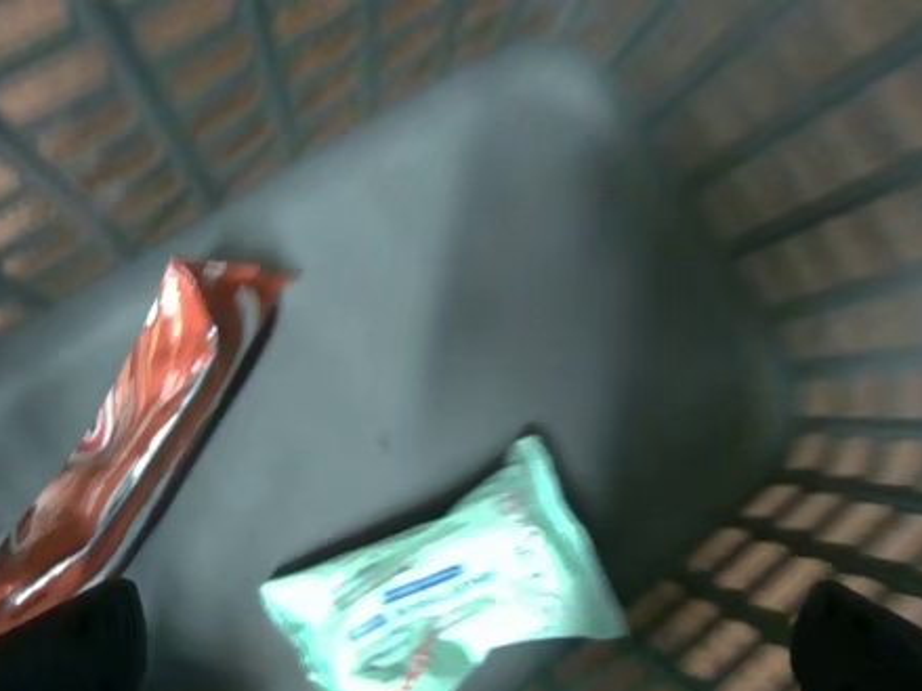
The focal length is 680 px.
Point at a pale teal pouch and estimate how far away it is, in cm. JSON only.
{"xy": [477, 584], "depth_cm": 25.9}
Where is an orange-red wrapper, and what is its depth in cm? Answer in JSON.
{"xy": [76, 536], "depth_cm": 24.8}
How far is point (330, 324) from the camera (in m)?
0.286
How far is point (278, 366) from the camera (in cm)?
28.1
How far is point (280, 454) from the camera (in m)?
0.279
